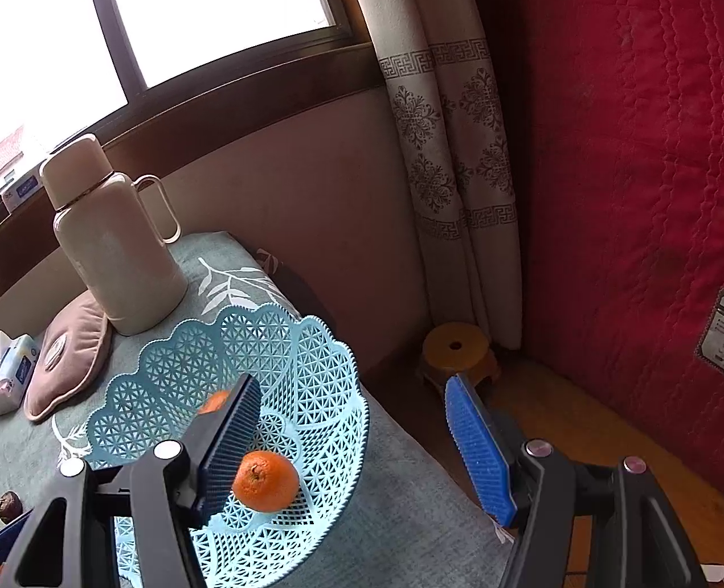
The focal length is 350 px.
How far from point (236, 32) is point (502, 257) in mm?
840

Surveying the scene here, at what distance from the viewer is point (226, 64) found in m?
0.598

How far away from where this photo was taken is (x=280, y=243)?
0.737 metres

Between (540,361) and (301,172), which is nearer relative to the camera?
(301,172)

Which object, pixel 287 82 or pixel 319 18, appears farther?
pixel 319 18

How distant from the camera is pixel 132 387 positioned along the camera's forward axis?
0.232 meters

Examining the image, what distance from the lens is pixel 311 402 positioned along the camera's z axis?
0.751 feet

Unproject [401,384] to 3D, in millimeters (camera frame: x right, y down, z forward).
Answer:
(125, 282, 1064)

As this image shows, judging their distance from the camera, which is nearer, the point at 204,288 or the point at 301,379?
the point at 301,379

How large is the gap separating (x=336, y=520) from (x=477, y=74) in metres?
0.787

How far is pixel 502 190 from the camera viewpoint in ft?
2.451

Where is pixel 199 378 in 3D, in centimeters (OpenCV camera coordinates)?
(-13.3, 6.9, 25.9)

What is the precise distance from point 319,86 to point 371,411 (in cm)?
66.2

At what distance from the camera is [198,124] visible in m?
0.541

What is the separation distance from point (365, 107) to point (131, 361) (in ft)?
2.268

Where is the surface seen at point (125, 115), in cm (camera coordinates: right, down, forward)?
(-48.2, -36.7, 52.7)

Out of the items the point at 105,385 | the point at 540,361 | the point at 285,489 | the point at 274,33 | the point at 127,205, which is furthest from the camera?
the point at 540,361

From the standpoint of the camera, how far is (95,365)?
307 mm

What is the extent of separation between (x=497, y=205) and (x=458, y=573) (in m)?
0.772

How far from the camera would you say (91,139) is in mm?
277

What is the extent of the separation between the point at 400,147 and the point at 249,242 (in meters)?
0.433

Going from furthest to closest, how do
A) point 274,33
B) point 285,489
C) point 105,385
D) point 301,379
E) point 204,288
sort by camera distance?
point 274,33
point 204,288
point 105,385
point 301,379
point 285,489

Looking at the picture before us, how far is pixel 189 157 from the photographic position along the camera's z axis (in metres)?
0.558
